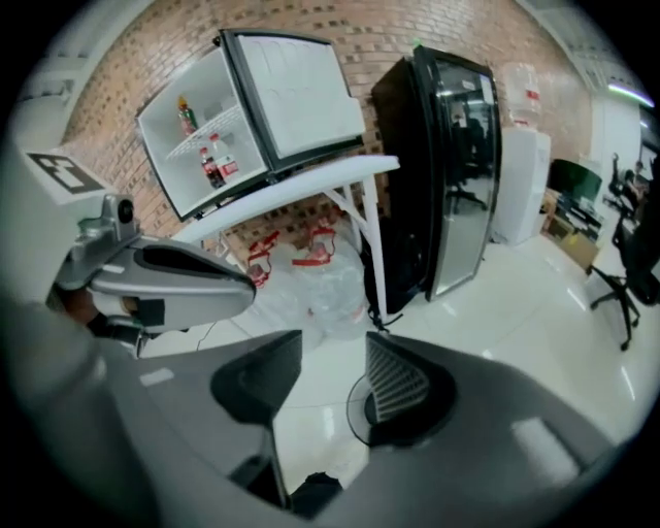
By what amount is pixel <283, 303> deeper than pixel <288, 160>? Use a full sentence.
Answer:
The distance from the camera to pixel <283, 303> exceeds that to pixel <288, 160> by 19.3 cm.
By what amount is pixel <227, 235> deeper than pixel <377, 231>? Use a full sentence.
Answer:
The distance from the camera to pixel <227, 235> exceeds that to pixel <377, 231> by 45.2 cm.
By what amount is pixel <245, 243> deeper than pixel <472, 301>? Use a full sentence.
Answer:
The distance from the camera to pixel <245, 243> exceeds that to pixel <472, 301> by 28.5 cm.
